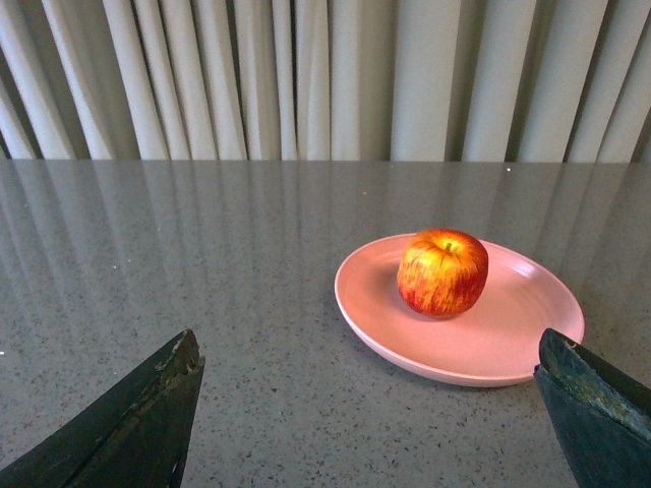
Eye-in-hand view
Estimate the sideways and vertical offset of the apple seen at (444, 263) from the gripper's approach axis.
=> The alignment correction needed for the apple seen at (444, 263) in the tool frame is 8.0 cm to the right and 9.1 cm down.
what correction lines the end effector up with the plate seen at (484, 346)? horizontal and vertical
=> Adjust 11.4 cm to the right and 15.1 cm down.
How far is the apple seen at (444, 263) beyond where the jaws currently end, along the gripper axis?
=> The apple seen at (444, 263) is 17.9 cm ahead.
